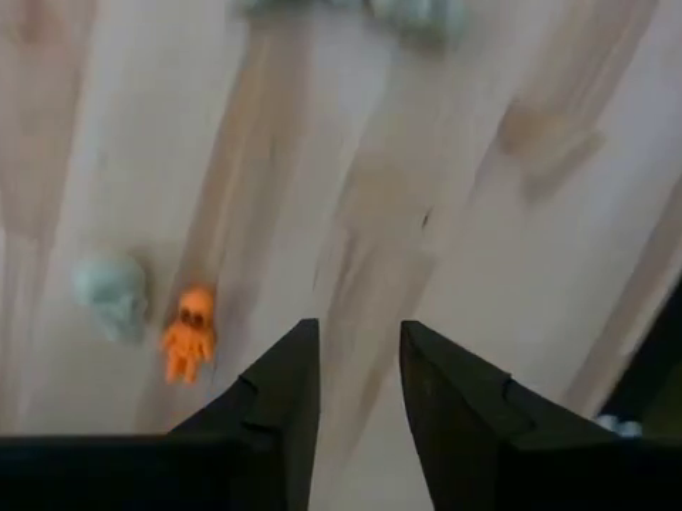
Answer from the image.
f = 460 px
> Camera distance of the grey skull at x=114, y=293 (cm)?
around 15.2 centimeters
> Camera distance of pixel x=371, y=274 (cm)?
around 17.2 centimeters
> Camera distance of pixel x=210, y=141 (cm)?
around 15.1 centimeters
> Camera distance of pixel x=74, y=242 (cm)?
around 15.5 centimeters
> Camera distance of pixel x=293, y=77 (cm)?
around 14.8 centimeters
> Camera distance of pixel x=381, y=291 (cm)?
around 17.5 centimeters
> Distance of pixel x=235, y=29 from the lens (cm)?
around 14.2 centimeters
